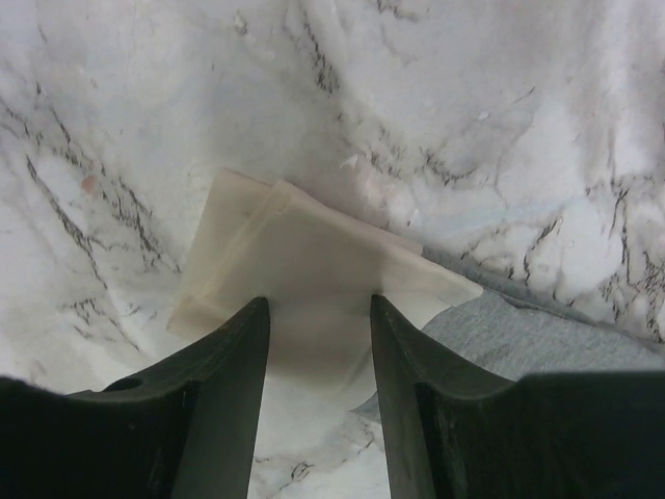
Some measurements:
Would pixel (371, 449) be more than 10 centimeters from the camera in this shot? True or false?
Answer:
true
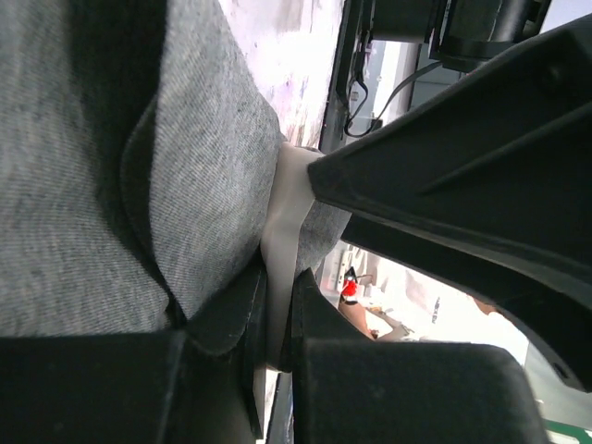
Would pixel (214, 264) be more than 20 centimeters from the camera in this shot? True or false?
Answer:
false
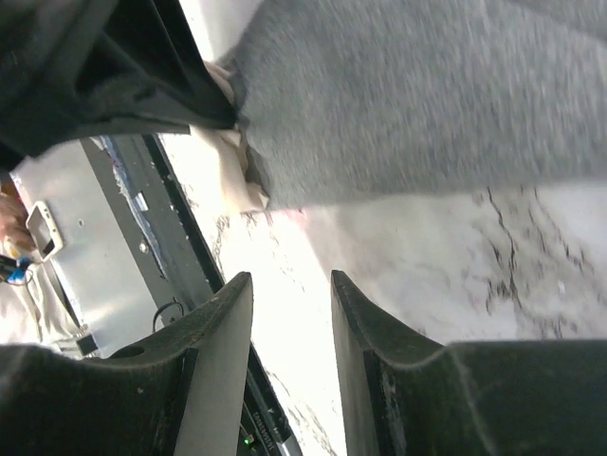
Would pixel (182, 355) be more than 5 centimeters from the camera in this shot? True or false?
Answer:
true
